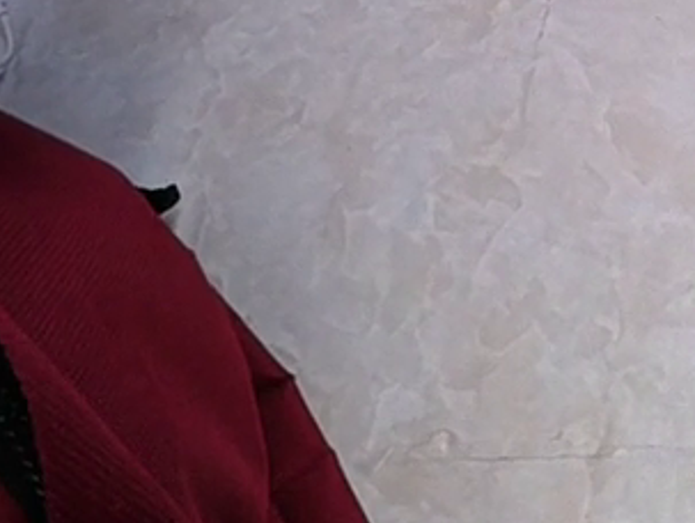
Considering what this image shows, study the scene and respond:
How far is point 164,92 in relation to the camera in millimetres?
341

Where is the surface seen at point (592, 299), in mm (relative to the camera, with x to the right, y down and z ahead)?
(74, 11, 236)

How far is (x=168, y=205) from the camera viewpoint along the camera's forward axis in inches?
11.91

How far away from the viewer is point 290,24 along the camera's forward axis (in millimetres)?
340

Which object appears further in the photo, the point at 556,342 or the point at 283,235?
the point at 283,235

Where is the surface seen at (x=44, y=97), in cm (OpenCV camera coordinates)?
(-14.6, -8.0, 36.9)

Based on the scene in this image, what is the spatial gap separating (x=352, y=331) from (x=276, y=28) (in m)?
0.155

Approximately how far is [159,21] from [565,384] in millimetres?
259

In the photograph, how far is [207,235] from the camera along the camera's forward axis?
29.2cm

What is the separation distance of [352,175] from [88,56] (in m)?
0.172

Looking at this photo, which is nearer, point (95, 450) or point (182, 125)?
point (95, 450)

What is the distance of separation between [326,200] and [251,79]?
0.077 m

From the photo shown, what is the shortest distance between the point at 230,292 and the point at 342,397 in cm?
5.8

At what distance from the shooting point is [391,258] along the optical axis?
0.866ft

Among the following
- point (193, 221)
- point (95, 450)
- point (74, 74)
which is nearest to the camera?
point (95, 450)

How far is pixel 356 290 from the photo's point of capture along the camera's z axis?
262mm

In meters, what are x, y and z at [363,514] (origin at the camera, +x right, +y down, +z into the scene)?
(0.006, 0.071, 0.220)

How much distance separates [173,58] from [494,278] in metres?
0.188

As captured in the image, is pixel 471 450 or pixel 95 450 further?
pixel 471 450

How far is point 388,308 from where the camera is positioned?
25.4 centimetres

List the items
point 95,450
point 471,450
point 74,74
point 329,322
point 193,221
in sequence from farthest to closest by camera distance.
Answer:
point 74,74 > point 193,221 > point 329,322 > point 471,450 > point 95,450

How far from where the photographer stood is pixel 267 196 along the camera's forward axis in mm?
293

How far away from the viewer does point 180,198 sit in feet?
1.000
